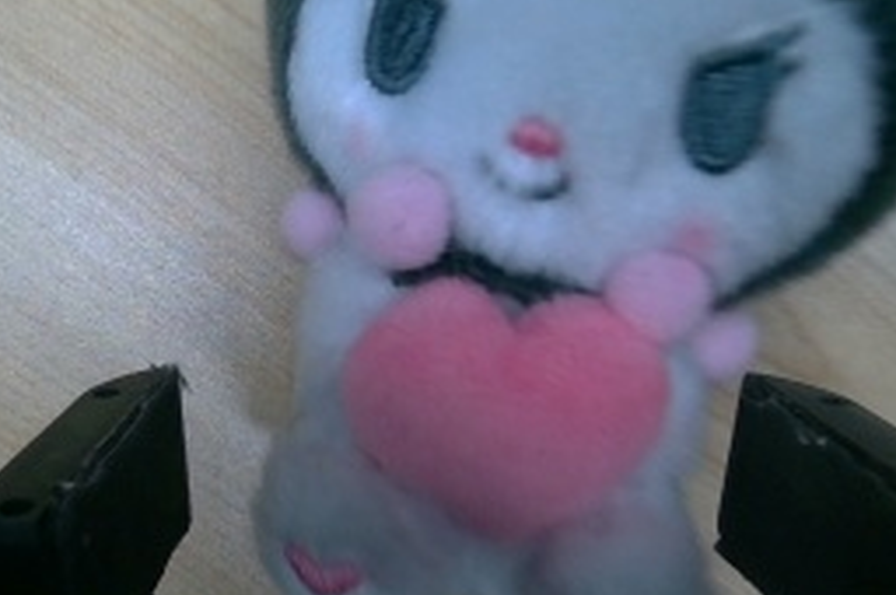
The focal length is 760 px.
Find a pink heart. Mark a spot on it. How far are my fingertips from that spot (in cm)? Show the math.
Where the fingertips would meet: pixel (450, 432), depth ≈ 11.2 cm
Pink heart: pixel (505, 400), depth ≈ 9.2 cm
Ahead = object depth - fingertip depth = 9.2 - 11.2 = -2.0 cm
Right of the fingertips ≈ 0.5 cm
Down from the fingertips ≈ -0.5 cm
Distance = √(ahead² + right² + down²) = √((-2.0)² + 0.5² + (-0.5)²) = 2.1 cm
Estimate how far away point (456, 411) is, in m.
0.09
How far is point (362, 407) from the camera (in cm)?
9.3
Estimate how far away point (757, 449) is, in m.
0.09
